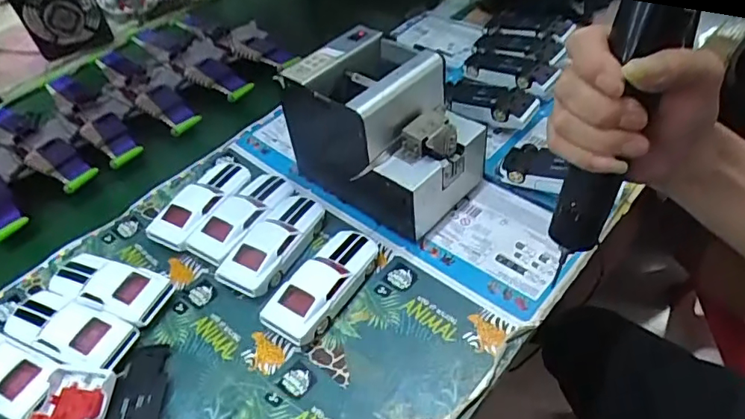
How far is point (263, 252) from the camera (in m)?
0.53
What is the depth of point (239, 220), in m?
0.56
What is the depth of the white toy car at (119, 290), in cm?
52.7
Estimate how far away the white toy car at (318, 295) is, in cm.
50.7
